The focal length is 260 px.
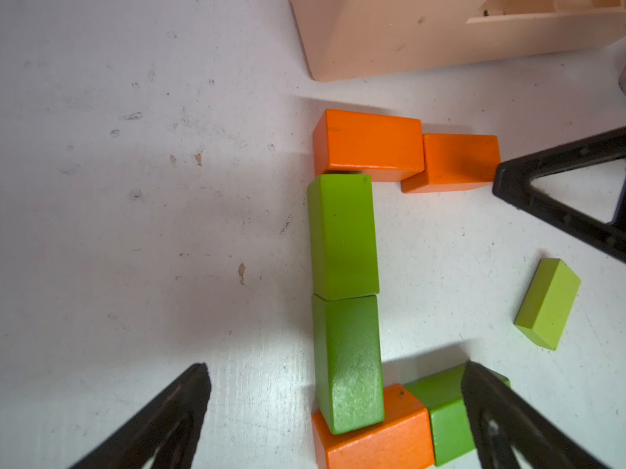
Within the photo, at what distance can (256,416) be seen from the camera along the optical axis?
0.144 metres

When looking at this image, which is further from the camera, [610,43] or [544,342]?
[610,43]

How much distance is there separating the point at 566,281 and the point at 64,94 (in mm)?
331

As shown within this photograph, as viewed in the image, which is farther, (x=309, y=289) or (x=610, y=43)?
(x=610, y=43)

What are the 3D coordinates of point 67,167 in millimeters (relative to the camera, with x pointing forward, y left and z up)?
(131, 114, 30)

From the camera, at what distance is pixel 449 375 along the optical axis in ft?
0.543

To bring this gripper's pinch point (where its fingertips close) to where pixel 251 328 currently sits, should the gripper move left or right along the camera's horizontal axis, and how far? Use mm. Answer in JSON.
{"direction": "left", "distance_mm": 40}

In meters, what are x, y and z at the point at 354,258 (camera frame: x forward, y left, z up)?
(0.132, -0.021, -0.012)

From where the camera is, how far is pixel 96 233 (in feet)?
0.433

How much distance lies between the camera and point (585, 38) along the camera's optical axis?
199mm

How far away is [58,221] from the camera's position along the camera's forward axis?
129mm

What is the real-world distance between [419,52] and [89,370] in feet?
0.761

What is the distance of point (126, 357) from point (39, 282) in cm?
4.8

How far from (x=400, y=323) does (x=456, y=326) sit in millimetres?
46

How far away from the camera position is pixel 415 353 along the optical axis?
0.169m

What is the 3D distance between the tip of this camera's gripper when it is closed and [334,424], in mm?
48

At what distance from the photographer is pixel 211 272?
0.142 m

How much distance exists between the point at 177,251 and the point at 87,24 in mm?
112

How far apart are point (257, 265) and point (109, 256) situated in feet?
0.223

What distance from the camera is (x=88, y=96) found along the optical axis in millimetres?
134

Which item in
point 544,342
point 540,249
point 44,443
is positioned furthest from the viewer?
point 540,249

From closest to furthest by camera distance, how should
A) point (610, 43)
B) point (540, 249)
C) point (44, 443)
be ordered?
point (44, 443) < point (540, 249) < point (610, 43)

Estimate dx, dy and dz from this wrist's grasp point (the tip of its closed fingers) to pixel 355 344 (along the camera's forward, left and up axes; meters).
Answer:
(0.034, -0.014, -0.002)

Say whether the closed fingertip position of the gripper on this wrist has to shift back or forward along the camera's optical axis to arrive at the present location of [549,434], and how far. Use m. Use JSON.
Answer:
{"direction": "back", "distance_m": 0.037}

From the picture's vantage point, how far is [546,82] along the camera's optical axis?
0.701 feet

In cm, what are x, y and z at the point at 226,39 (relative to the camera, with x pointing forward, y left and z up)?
(15.0, 4.8, 10.3)

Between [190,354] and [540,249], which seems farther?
[540,249]
